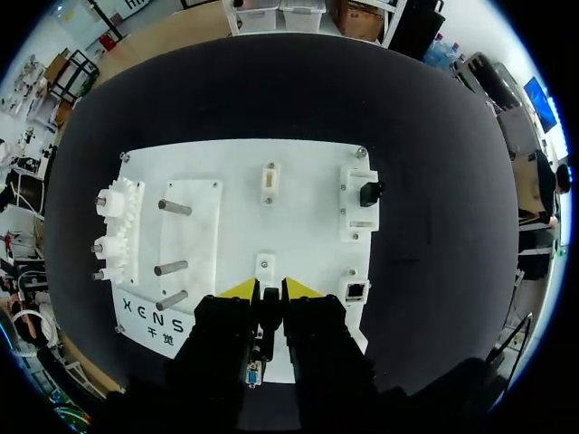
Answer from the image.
Of the spot at pixel (393, 98) and the dark connector at pixel (269, 312), the one in front from the camera's view is the dark connector at pixel (269, 312).
The distance between the lens and the spot at pixel (150, 186) is 17.7 cm.
The spot at pixel (223, 197) appears at a camera distance of 17.1 cm.
The distance from the spot at pixel (405, 325) to the dark connector at pixel (269, 312) is 18.3 cm.
The depth at the spot at pixel (405, 325) is 15.4 cm.
In camera coordinates, the spot at pixel (294, 168) has a depth of 17.1 cm.
